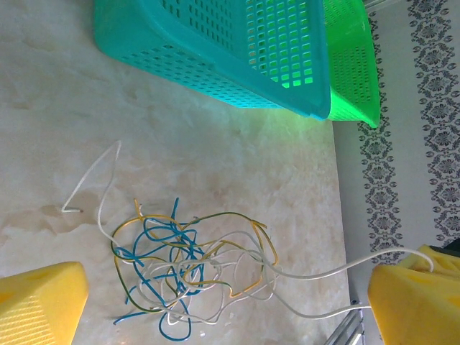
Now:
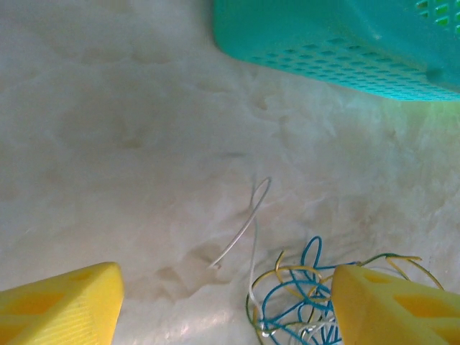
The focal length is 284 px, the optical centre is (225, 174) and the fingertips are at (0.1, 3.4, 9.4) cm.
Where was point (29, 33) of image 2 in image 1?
out of view
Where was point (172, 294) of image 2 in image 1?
[55, 228]
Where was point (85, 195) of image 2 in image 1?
out of view
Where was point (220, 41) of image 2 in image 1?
[98, 43]
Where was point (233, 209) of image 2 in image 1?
[108, 167]
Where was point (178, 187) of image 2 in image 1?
[61, 144]
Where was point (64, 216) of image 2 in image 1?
out of view
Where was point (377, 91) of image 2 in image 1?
[220, 97]
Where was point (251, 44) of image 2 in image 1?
[117, 45]
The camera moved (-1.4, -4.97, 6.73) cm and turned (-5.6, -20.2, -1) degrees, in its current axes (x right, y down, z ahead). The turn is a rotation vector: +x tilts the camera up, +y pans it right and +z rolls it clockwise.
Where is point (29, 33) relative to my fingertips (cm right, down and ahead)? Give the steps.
In image 1: out of view, so can't triangulate
Depth ~ 11.9 cm
Right of the camera = (x - centre x) * depth / focal length = (29 - 225) * 11.9 / 284 = -8.2 cm
Down from the camera = (y - centre y) * depth / focal length = (33 - 174) * 11.9 / 284 = -5.9 cm
From the fingertips = (right, down, depth) - fingertips = (-8.2, -5.9, 11.9) - (0.1, 3.4, 9.4) = (-8.3, -9.3, 2.5) cm
If I closed now, would that point be between the fingertips? no
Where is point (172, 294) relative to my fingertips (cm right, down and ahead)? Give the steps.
In image 1: (55, 228)
Lens distortion: small
Corrected for the turn = (55, 228) rotated by (5.6, 20.2, 1) degrees = (172, 193)
Parallax in y = 193 - 294 = -101 px
Pixels from centre = 193 - 174 = 19 px
Depth = (focal length * move down - pixels from centre * move ahead) / parallax = (284 * (-4.97) - 19 * 6.73) / (-101) = (-1411.48 - 127.87) / (-101) = -1539.35 / (-101) = 15.2 cm
Right of the camera = (x - centre x) * depth / focal length = (172 - 225) * 15.2 / 284 = -2.8 cm
Down from the camera = (y - centre y) * depth / focal length = (294 - 174) * 15.2 / 284 = 6.4 cm
From the fingertips = (right, down, depth) - fingertips = (-2.8, 6.4, 15.2) - (0.1, 3.4, 9.4) = (-2.9, 3.0, 5.8) cm
If I closed now, would that point be between the fingertips? no
